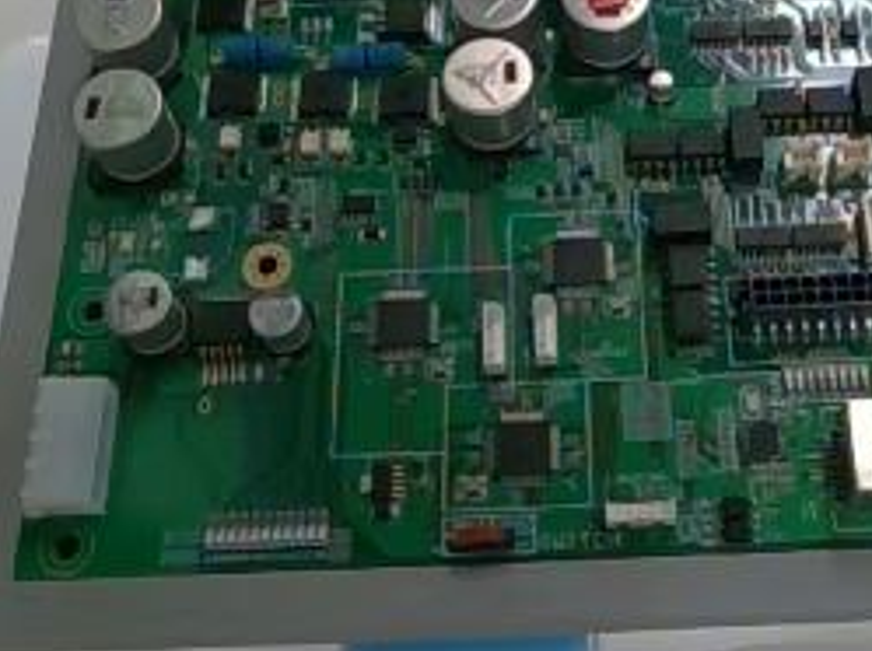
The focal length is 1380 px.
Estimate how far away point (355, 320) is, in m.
0.259
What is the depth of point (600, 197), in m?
0.269
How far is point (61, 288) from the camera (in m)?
0.264
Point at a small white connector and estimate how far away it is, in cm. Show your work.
Location: (71, 435)
Endpoints: (60, 517), (80, 379)
Size in the image = √((80 − 60)² + (517 − 379)²) = 139 px
Actual size ≈ 2.4 cm
Depth = focal length × actual size ÷ size in the image = 1380 × 2.4 ÷ 139 = 23.8 cm
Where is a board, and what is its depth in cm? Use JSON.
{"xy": [716, 337], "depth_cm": 25.5}
